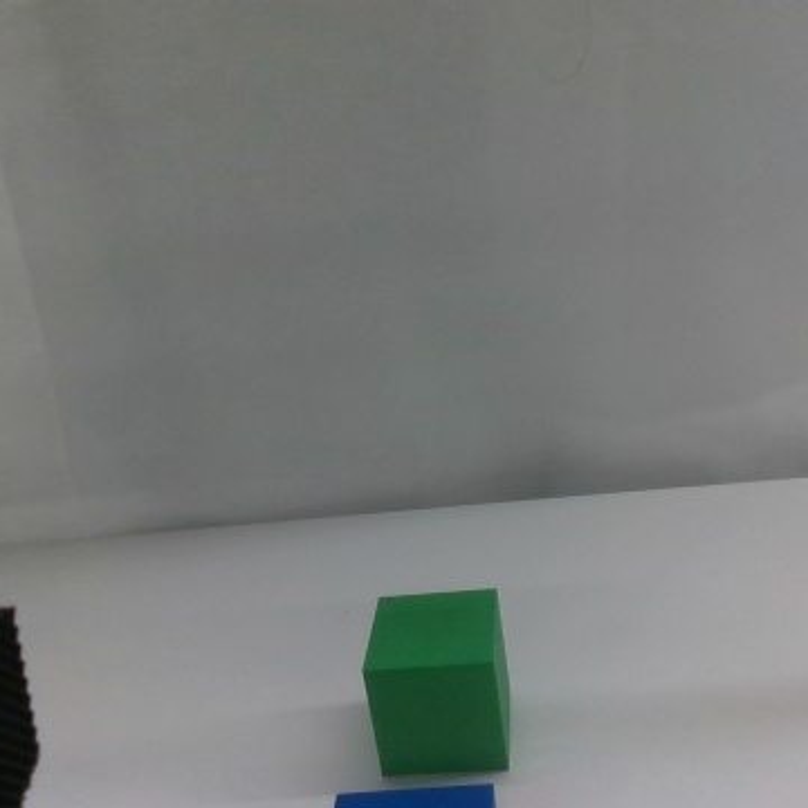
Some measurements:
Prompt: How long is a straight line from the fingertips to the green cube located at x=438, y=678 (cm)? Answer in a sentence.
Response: The distance from the fingertips to the green cube located at x=438, y=678 is 26.3 cm.

